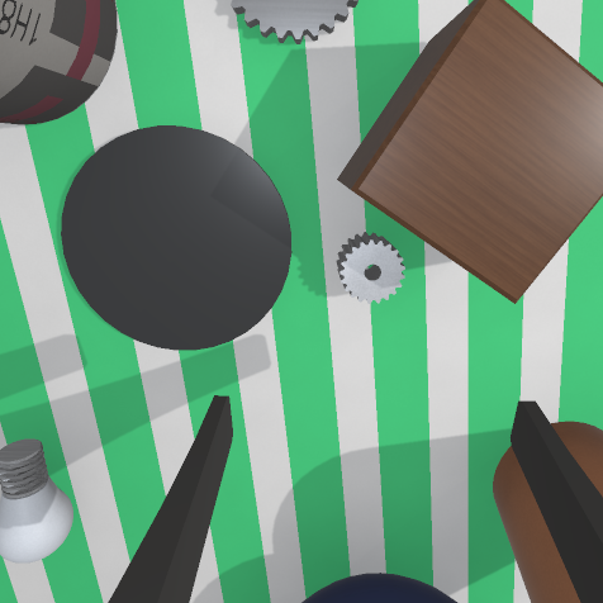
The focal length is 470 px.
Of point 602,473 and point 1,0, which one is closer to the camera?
point 1,0

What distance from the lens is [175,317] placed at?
0.628ft

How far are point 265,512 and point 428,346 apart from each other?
0.11 m

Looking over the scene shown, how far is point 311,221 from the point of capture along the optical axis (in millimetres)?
183

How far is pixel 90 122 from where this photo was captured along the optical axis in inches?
6.81

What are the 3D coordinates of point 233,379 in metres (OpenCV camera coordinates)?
(-0.029, 0.033, 0.204)

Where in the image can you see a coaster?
[176, 237]

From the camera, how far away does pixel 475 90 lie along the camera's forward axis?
0.376 ft

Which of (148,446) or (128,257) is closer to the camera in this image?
(128,257)

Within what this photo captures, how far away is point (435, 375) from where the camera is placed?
203 mm

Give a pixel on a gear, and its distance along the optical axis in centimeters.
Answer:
(374,275), 17.7 centimeters

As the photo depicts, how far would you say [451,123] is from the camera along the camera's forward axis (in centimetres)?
11.7

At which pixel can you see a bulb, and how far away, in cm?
[28,506], 19.6 cm

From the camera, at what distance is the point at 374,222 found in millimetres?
183

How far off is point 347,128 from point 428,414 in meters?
0.13

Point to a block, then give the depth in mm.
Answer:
(495,146), 119 mm

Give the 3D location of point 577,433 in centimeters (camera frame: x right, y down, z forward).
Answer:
(11.8, 5.6, 19.8)

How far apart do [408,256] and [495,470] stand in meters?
0.11

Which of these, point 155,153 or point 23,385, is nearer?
point 155,153

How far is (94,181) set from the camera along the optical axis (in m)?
0.17
